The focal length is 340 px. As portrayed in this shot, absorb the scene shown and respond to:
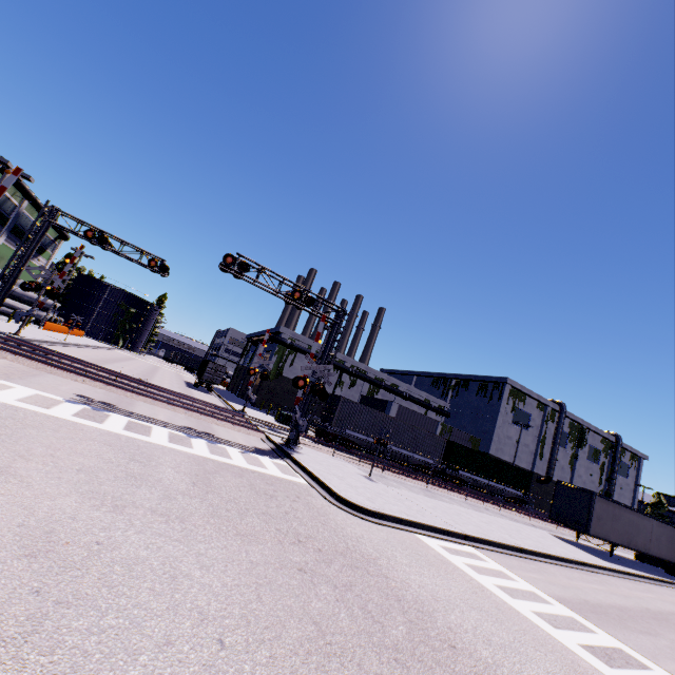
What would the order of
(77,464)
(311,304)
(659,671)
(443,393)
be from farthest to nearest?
(443,393) > (311,304) > (659,671) > (77,464)

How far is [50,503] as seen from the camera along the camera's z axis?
5.07 metres

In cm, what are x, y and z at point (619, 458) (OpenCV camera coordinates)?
(4788, 2050, 5728)

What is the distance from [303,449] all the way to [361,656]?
15.5 metres

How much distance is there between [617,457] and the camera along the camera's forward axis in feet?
188

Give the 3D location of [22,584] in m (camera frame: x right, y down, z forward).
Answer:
(-3.22, 2.53, 3.45)

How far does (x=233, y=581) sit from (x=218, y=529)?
5.21 ft

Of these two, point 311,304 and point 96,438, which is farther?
point 311,304

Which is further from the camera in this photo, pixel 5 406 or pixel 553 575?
pixel 553 575

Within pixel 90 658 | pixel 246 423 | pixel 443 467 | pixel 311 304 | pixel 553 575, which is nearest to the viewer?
pixel 90 658

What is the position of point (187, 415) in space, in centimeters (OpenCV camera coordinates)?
(-801, 413, 1798)

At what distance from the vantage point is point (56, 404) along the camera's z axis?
34.9ft

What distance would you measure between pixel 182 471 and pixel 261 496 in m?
2.13

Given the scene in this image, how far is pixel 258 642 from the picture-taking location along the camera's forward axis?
3.86m

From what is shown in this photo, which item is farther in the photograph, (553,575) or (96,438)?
(553,575)

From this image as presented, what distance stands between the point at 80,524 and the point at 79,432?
4.95 metres

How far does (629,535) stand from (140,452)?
32.1 meters

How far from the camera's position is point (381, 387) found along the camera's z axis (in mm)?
49062

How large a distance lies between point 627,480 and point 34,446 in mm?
84067

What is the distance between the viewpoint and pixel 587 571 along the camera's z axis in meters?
16.2

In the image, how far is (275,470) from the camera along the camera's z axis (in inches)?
504

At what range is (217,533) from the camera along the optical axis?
20.1ft

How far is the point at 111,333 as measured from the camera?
243 ft
